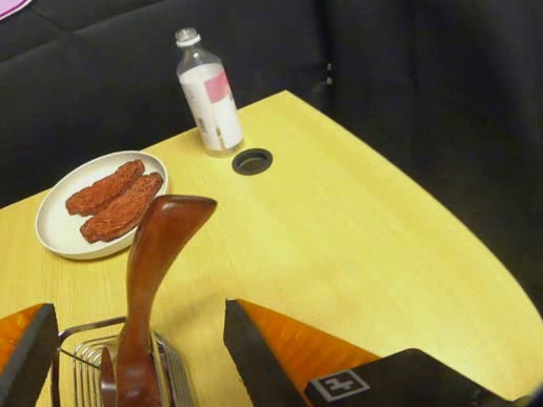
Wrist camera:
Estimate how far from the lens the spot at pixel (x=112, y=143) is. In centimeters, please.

59.6 cm

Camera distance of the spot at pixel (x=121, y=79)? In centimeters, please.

52.8 cm

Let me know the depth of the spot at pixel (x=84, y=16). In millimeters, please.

421 mm

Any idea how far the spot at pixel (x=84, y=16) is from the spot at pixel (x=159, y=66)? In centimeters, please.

17.7 cm

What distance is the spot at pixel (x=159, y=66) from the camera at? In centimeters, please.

55.1 cm

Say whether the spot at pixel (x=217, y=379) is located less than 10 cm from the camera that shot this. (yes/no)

No

